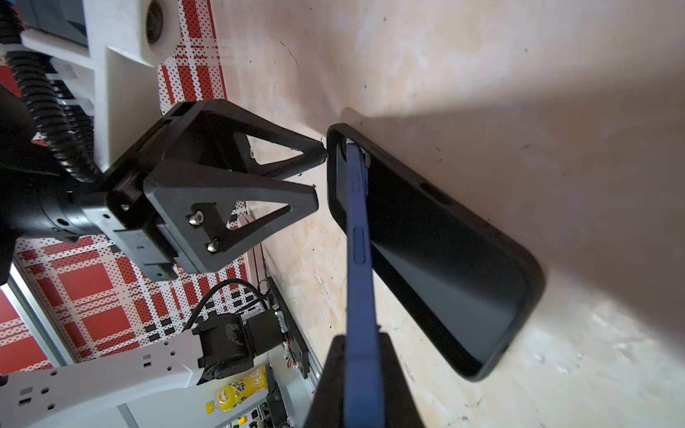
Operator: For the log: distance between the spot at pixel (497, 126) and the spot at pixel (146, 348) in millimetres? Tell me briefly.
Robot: Best guess: 488 mm.
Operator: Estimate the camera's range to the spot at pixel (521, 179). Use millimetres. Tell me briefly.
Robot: Somewhere near 91 mm.
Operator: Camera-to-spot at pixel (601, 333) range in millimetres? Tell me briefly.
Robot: 82 mm.
